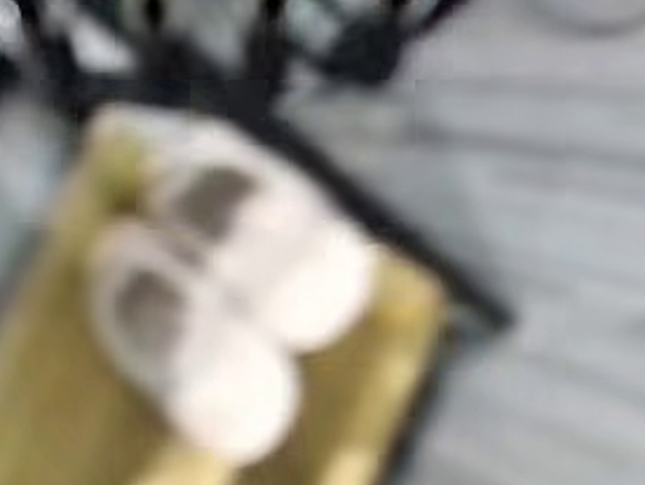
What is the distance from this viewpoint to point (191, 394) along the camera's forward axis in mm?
501

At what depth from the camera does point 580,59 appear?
0.785 meters

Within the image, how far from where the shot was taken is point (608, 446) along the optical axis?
637mm

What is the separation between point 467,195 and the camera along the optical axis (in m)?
0.793

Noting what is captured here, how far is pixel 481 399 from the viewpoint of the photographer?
704mm

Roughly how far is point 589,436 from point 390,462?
180 millimetres

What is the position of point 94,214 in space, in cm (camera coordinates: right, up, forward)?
(-18.4, 2.3, 58.1)

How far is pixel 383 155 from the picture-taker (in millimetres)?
874

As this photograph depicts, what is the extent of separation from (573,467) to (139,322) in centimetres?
37.7

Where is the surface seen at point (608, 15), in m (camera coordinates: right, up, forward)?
(0.284, 0.230, 0.787)

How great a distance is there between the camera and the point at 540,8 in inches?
32.89

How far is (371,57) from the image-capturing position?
19.9cm

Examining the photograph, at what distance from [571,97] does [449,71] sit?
0.488 feet

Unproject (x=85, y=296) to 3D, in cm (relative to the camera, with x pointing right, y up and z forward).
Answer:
(-19.2, -4.4, 58.1)

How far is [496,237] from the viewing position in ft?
2.494

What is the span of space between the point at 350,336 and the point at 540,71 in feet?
1.140
